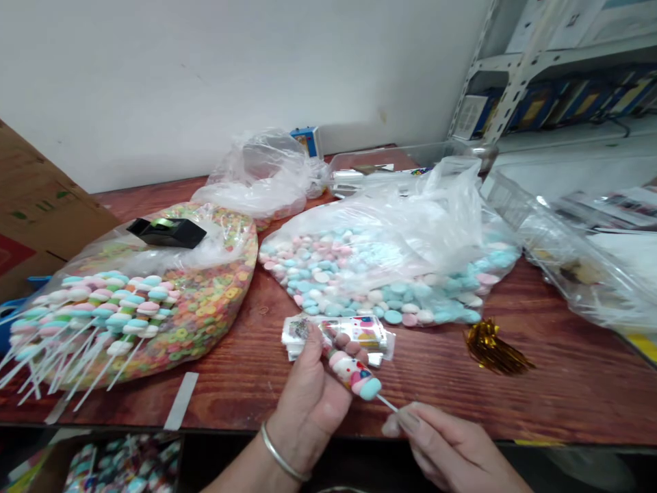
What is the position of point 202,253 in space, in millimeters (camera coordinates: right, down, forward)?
(-237, 17, 381)

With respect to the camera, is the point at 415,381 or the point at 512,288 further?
the point at 512,288

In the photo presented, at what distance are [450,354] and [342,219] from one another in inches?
12.71

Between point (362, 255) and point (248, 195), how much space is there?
0.292 m

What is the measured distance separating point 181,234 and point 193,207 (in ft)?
0.692

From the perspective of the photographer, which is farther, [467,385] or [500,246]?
[500,246]

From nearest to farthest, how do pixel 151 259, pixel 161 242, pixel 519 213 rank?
1. pixel 151 259
2. pixel 161 242
3. pixel 519 213

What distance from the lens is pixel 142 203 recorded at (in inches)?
36.53

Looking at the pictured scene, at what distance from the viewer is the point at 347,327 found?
13.49 inches

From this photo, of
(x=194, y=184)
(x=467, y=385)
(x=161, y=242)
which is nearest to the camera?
(x=467, y=385)

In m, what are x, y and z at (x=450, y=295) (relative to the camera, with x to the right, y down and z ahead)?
(0.197, 0.105, 0.379)

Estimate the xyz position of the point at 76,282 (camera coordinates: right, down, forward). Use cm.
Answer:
(-44.2, 8.5, 32.6)

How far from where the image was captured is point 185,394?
12.23 inches

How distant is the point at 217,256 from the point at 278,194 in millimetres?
224

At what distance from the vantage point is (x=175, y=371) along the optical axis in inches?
13.37

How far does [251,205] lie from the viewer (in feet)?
1.547

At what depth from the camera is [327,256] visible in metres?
0.437

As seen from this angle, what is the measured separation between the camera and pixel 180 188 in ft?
3.267

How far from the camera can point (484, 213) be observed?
0.450 m

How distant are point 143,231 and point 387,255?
0.502m

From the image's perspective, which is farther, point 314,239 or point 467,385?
point 314,239

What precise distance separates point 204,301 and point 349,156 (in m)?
0.808

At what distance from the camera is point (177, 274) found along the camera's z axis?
1.275 ft
